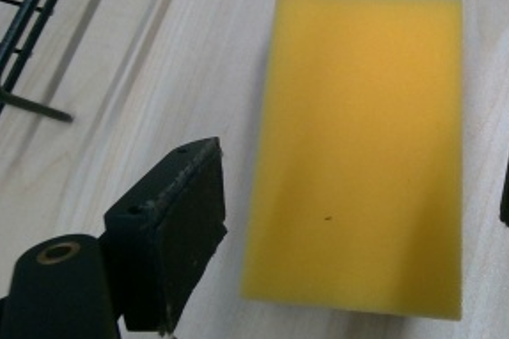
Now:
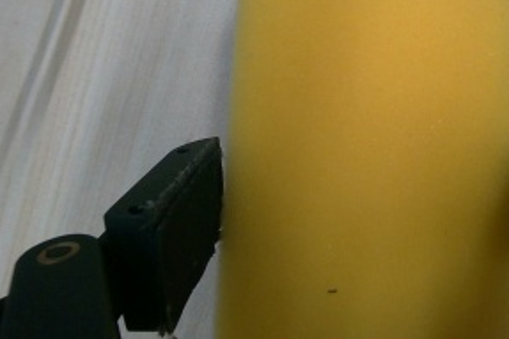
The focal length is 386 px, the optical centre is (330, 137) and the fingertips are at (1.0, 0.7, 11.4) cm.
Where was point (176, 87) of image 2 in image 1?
[218, 93]
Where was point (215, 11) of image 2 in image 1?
[251, 39]
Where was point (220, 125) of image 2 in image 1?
[252, 121]
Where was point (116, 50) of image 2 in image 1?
[177, 66]
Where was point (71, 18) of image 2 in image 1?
[147, 43]
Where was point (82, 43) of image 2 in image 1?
[153, 60]
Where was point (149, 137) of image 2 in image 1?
[197, 128]
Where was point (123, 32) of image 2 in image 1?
[183, 54]
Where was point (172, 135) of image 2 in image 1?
[214, 127]
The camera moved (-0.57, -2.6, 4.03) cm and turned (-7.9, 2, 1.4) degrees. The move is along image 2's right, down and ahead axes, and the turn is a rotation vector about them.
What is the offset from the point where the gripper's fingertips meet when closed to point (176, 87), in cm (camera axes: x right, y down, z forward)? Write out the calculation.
Match in image 1: (218, 93)
Lens distortion: small
Without the rotation = (218, 93) rotated by (7.9, -2, -1.4) degrees = (198, 40)
Shift in y = 40 - 87 = -47 px
Pixels from centre = 40 - 137 = -97 px
Depth = (focal length × move down - pixels from centre × move ahead) / shift = (386 × (-2.6) - (-97) × 4.03) / (-47) = (-1003.6 - (-390.91)) / (-47) = -612.69 / (-47) = 13.0 cm
Right of the camera = (x - centre x) × depth / focal length = (176 - 330) × 13.0 / 386 = -5.2 cm
Down from the camera = (y - centre y) × depth / focal length = (87 - 137) × 13.0 / 386 = -1.7 cm
Offset = (right, down, depth) - fingertips = (-5.2, -1.7, 13.0) - (1.0, 0.7, 11.4) = (-6.2, -2.4, 1.6) cm
Between the fingers? no
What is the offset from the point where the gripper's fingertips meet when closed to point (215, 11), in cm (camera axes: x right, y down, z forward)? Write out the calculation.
Match in image 1: (251, 39)
Lens distortion: small
Without the rotation = (251, 39) rotated by (7.9, -2, -1.4) degrees = (230, -19)
Shift in y = -19 - 11 = -30 px
Pixels from centre = -19 - 137 = -156 px
Depth = (focal length × move down - pixels from centre × move ahead) / shift = (386 × (-2.6) - (-156) × 4.03) / (-30) = (-1003.6 - (-628.68)) / (-30) = -374.92 / (-30) = 12.5 cm
Right of the camera = (x - centre x) × depth / focal length = (215 - 330) × 12.5 / 386 = -3.7 cm
Down from the camera = (y - centre y) × depth / focal length = (11 - 137) × 12.5 / 386 = -4.1 cm
Offset = (right, down, depth) - fingertips = (-3.7, -4.1, 12.5) - (1.0, 0.7, 11.4) = (-4.7, -4.8, 1.1) cm
Between the fingers? no
